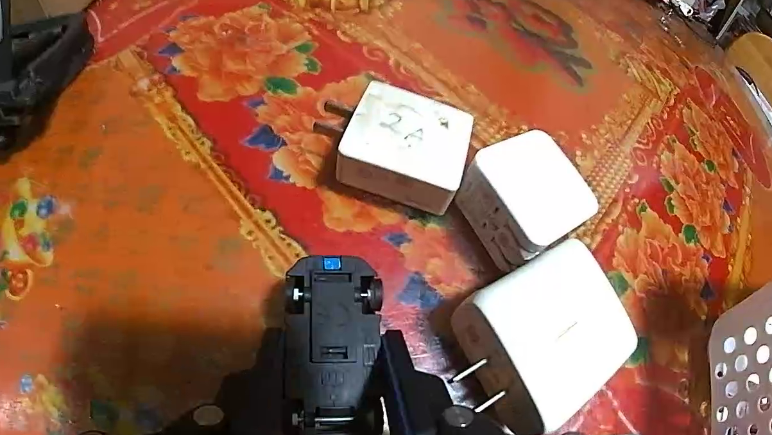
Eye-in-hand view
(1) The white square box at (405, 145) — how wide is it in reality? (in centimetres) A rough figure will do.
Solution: About 5 centimetres across.
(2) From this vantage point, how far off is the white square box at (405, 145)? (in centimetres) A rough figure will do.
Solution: Close to 15 centimetres.
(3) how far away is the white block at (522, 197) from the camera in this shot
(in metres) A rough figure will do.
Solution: 0.14 metres from the camera.
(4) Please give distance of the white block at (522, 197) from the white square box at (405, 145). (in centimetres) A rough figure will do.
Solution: Roughly 5 centimetres in a straight line.
